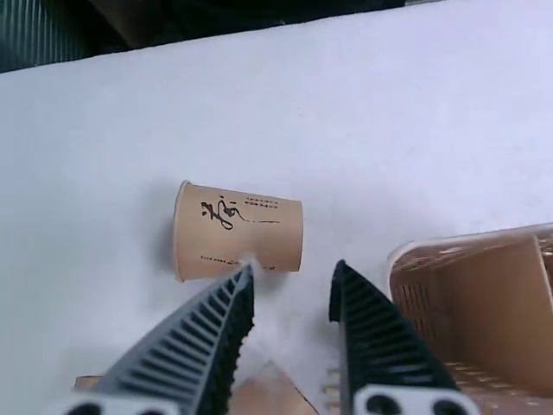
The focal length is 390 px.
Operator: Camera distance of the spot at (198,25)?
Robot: 64.2 cm or so.
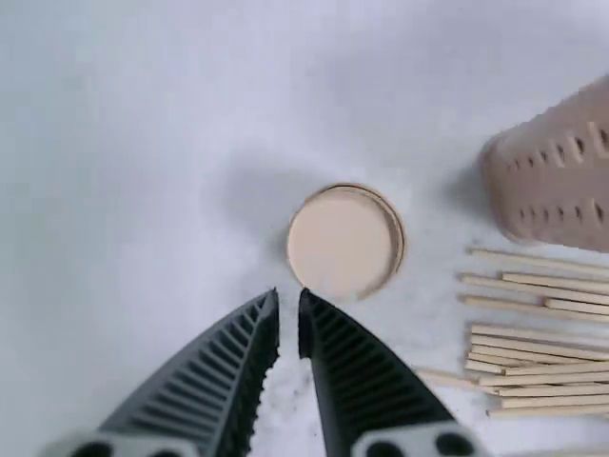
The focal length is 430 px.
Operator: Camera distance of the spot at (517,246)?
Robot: 26.3 cm or so.
